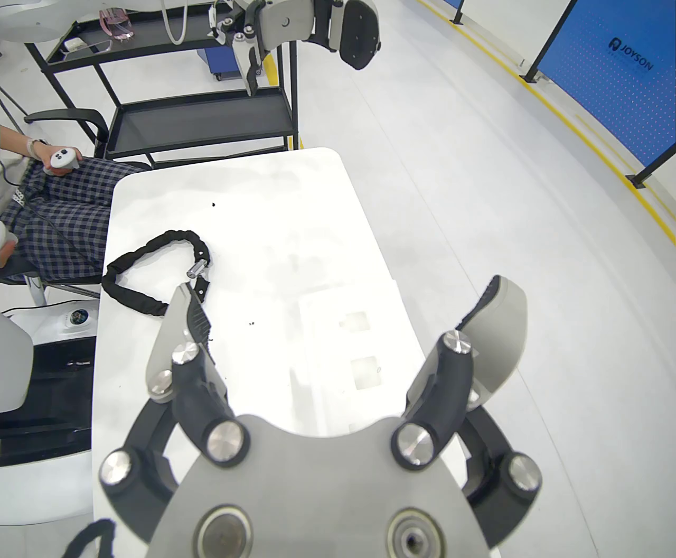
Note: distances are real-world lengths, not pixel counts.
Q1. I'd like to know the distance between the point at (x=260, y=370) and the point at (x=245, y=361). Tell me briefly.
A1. About 0.032 m.

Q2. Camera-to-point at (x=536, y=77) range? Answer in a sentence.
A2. The point at (x=536, y=77) sits about 2.350 m away.

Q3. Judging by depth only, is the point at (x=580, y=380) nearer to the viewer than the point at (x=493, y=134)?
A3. yes

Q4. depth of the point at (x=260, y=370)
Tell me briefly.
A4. About 0.460 m.

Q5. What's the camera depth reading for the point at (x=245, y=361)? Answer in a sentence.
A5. That's 0.465 m.

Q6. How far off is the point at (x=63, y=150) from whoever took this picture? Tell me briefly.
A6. Depth: 0.629 m.

